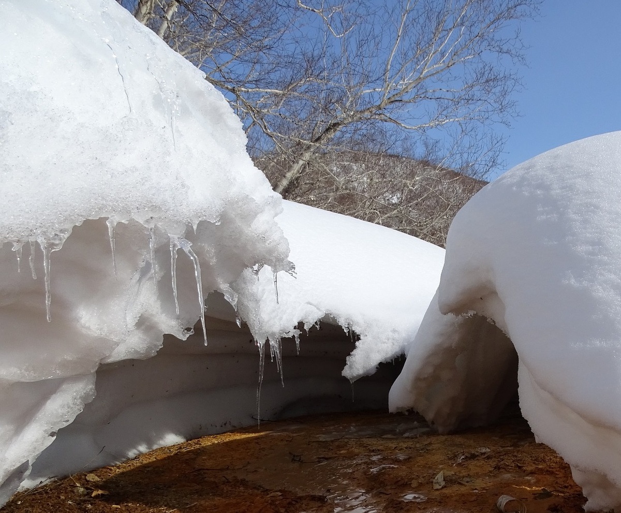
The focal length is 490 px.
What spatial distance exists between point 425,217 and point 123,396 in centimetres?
752

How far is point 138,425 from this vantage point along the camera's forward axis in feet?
6.88

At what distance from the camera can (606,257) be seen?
0.98m

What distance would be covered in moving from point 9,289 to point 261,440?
1.36 m

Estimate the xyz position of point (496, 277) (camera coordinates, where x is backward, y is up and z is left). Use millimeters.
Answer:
(-1214, -52, -464)

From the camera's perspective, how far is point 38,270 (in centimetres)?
117

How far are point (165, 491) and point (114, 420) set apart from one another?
466 mm

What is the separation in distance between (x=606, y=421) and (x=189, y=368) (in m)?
1.80

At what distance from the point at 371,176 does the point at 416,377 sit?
6067 millimetres

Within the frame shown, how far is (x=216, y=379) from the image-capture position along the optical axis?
7.94 feet

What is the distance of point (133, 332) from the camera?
157 centimetres

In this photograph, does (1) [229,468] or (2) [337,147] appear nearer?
(1) [229,468]

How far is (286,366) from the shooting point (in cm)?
273

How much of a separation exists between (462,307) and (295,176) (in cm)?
619

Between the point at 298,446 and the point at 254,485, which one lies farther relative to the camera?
the point at 298,446

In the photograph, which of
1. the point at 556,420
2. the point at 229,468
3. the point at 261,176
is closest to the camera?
the point at 556,420

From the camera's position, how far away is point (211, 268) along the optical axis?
1489 mm

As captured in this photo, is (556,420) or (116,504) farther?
(116,504)

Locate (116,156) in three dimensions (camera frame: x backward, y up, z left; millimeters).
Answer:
(-1093, 225, 435)

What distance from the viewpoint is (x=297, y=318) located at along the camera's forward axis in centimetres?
200

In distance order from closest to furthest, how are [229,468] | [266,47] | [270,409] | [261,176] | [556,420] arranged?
[556,420] → [261,176] → [229,468] → [270,409] → [266,47]

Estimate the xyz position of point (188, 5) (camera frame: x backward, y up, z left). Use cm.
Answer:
(-537, 277, 135)

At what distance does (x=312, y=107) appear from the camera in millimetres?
7484
